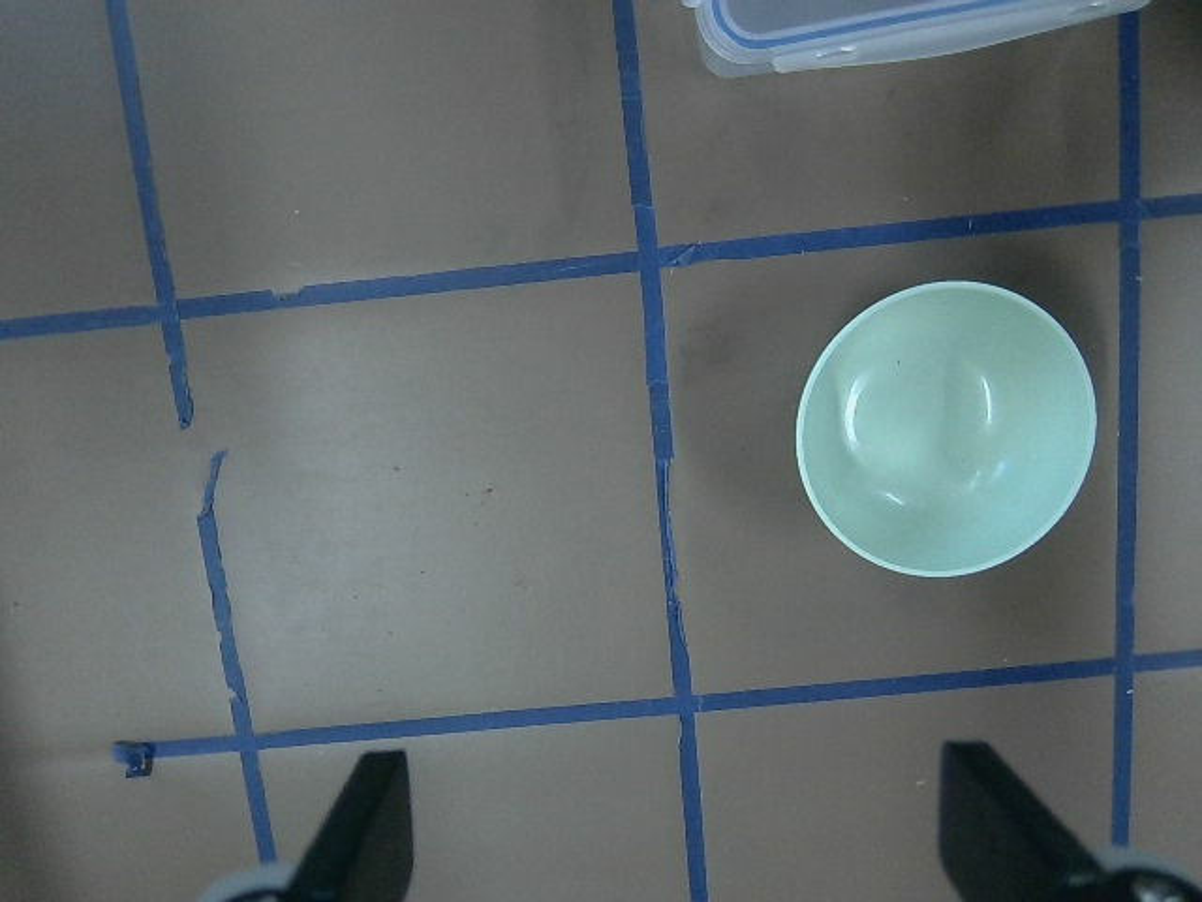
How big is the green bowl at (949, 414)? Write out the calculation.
Actual span ~ 13.3 cm
Edge pixels: (797, 429), (1095, 429)
Span in pixels = 1095 - 797 = 298 px
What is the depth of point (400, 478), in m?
0.46
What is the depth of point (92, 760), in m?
0.49
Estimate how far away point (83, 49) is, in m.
0.42
